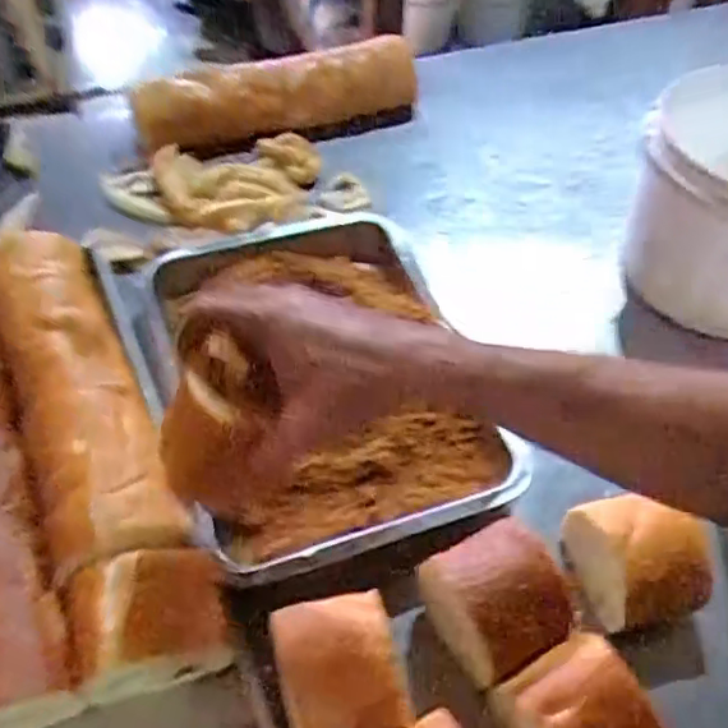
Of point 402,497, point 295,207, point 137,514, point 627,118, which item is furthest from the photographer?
point 627,118

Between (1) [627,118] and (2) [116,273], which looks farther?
(1) [627,118]

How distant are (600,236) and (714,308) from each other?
20.7cm

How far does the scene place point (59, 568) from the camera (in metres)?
0.517

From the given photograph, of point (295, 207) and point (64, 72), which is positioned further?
point (64, 72)

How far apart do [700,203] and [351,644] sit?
44.7 cm

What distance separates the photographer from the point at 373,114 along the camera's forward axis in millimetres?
961

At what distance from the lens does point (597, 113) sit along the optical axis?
1.221 m

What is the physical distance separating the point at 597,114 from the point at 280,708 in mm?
1057

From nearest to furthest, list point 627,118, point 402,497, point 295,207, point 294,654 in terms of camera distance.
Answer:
point 294,654 → point 402,497 → point 295,207 → point 627,118

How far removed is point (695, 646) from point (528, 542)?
0.151 metres

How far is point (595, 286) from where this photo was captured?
967 mm

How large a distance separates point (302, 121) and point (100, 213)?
0.268m

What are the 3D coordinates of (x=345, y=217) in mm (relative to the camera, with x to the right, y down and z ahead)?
(-19, -148, 776)

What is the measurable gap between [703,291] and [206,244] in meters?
0.468

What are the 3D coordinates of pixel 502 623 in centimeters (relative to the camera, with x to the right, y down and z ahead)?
(8.8, 16.5, 48.9)

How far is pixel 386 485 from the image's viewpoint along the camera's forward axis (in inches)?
22.94

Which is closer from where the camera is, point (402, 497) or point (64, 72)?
point (402, 497)

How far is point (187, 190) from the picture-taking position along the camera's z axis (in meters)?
0.813

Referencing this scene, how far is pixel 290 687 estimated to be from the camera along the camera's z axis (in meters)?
0.470

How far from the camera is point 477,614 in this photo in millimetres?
491

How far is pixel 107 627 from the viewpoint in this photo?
1.541 feet

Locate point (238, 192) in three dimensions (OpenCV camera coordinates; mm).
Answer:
(-136, -186, 832)
